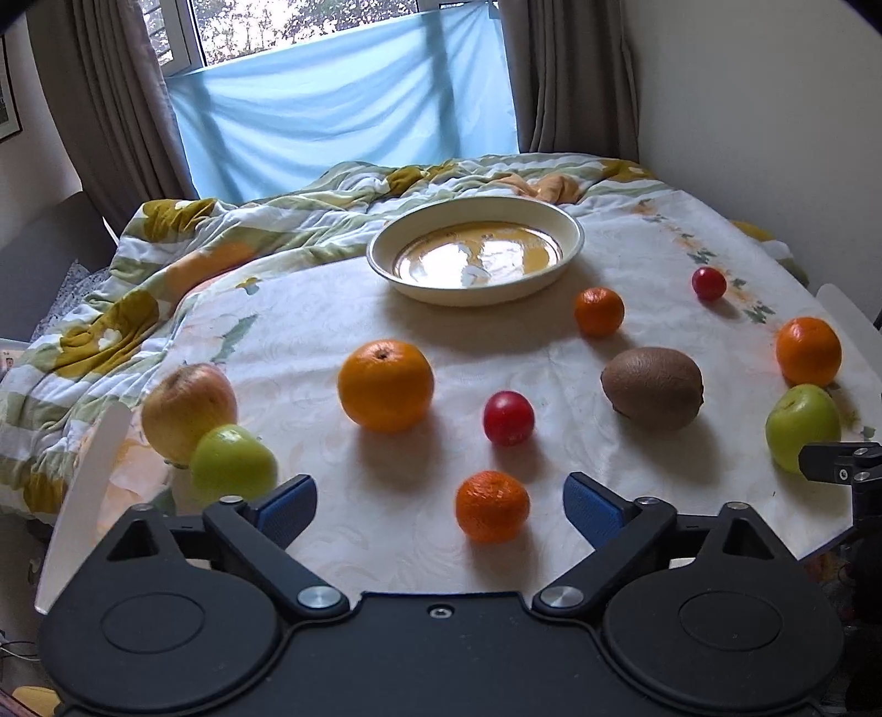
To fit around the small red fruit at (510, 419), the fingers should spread 0.03 m.
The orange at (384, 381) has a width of 0.06 m.
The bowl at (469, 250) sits 0.38 m from the camera.
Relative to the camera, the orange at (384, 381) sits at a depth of 0.22 m.
